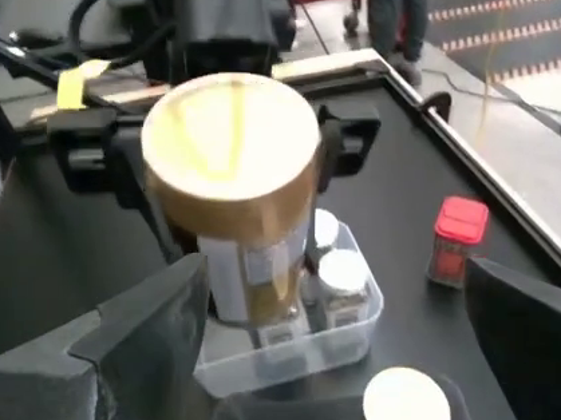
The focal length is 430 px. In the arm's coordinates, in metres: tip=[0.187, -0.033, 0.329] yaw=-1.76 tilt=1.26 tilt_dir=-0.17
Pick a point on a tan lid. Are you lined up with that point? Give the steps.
Tan lid: pixel (229, 126)
Going straight down, the gripper lands: below the picture
Gap right in the picture ≈ -0.033 m
Gap up in the picture ≈ 0.053 m
Picture right, in the arm's axes = (cos(yaw), sin(yaw)) = (cos(-1.76), sin(-1.76)) = (-0.188, -0.982)
Picture up, in the arm's axes = (-sin(yaw), cos(yaw)) = (0.982, -0.188)
Move = gap right * picture right + gap up * picture up = -0.033 * (-0.188, -0.982) + 0.053 * (0.982, -0.188) = (0.058, 0.022) m
New position = tip + move = (0.187, -0.033) + (0.058, 0.022) = (0.245, -0.011) m
Length of the move = sqrt(0.058^2 + 0.022^2) = 0.062 m
Lined up (within 0.02 m)? 0.062 >= 0.02, so no
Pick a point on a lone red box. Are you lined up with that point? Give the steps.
Lone red box: pixel (458, 236)
Going straight down, the gripper lands: below the picture
Gap right in the picture ≈ 0.142 m
Gap up in the picture ≈ 0.258 m
Picture right, in the arm's axes = (cos(yaw), sin(yaw)) = (cos(-1.76), sin(-1.76)) = (-0.188, -0.982)
Picture up, in the arm's axes = (-sin(yaw), cos(yaw)) = (0.982, -0.188)
Move = gap right * picture right + gap up * picture up = 0.142 * (-0.188, -0.982) + 0.258 * (0.982, -0.188) = (0.227, -0.188) m
New position = tip + move = (0.187, -0.033) + (0.227, -0.188) = (0.414, -0.221) m
Length of the move = sqrt(0.227^2 + (-0.188)^2) = 0.295 m
Lined up (within 0.02 m)? 0.295 >= 0.02, so no
